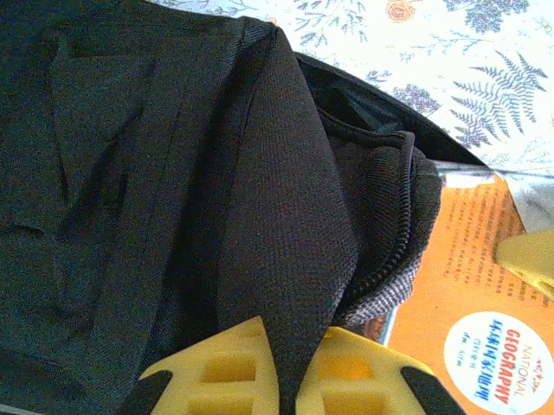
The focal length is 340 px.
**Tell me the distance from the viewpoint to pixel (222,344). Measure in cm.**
7.4

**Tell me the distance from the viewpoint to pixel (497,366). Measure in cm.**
18.6

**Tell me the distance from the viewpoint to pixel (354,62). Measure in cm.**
38.8

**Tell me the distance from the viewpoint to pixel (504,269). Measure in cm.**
19.0

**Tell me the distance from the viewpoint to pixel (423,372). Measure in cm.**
6.2

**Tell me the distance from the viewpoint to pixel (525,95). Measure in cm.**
39.4

